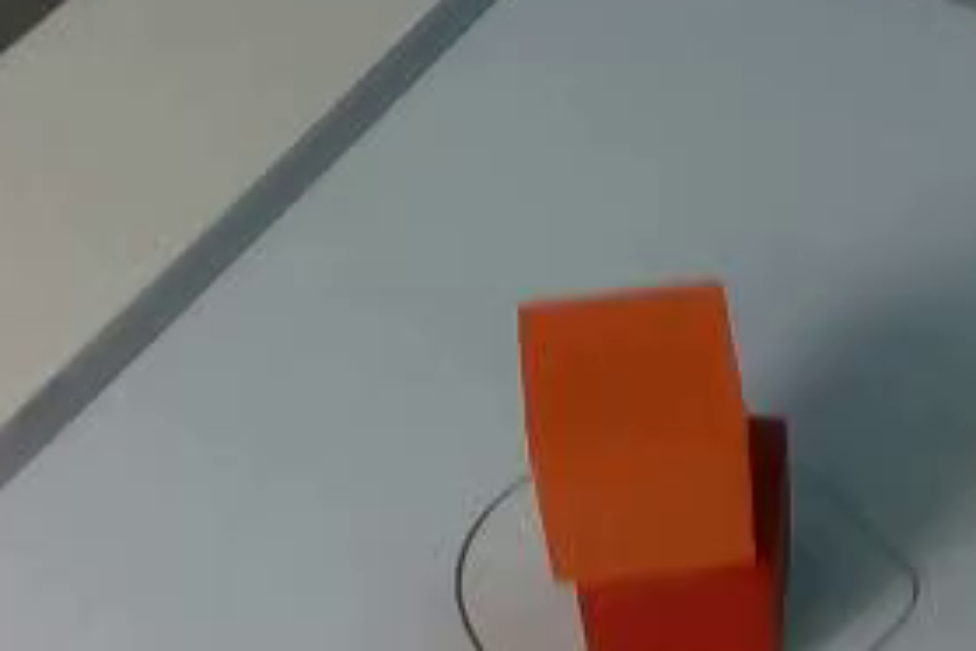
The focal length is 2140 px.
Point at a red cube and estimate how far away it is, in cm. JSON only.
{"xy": [701, 617], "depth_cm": 53.3}
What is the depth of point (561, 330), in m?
0.497
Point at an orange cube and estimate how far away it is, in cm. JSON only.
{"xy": [638, 442], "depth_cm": 47.9}
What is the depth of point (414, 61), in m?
0.720
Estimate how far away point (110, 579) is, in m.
0.605
